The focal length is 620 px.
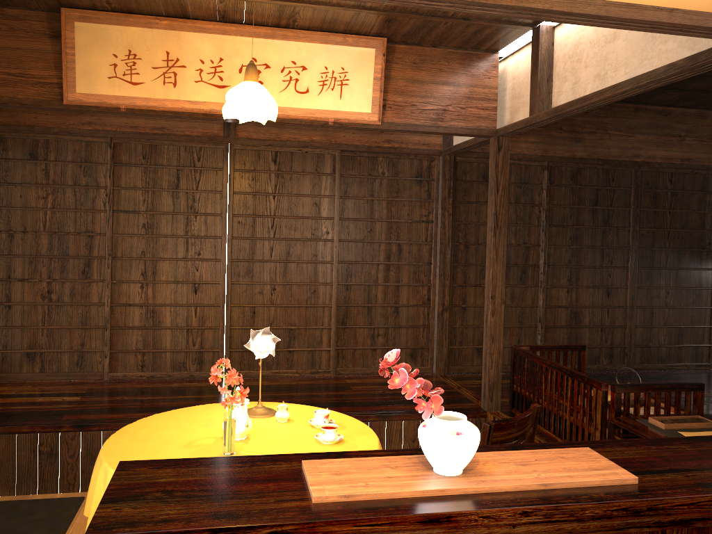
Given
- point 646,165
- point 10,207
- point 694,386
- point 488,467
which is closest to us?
point 488,467

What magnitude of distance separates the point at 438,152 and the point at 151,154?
2.48m

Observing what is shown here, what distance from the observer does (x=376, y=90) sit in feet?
13.8

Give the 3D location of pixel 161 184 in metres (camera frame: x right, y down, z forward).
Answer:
(-1.62, -0.54, 5.13)

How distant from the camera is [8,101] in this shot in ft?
12.5

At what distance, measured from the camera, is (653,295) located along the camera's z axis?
608 centimetres

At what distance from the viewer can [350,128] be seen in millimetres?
4289

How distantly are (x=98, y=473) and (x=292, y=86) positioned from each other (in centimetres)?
260

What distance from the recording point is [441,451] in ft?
5.92

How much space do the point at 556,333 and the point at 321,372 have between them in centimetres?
228

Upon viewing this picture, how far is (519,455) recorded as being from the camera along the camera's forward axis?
2.04m

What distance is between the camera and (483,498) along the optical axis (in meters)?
1.74

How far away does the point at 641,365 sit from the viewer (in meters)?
6.06

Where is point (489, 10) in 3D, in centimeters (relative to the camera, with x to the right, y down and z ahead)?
(43, -77, 199)

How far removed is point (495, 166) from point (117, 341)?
3.34m

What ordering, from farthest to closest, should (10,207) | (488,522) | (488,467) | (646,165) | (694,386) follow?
(646,165), (10,207), (694,386), (488,467), (488,522)

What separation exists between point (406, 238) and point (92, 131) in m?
2.80

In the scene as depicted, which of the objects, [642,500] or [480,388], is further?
[480,388]

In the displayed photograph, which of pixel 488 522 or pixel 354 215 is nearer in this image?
pixel 488 522

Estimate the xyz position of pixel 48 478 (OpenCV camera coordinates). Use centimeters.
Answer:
(-195, 145, 391)

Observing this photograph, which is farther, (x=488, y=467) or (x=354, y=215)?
(x=354, y=215)

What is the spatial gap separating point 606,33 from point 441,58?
129cm

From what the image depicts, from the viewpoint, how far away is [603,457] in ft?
6.71
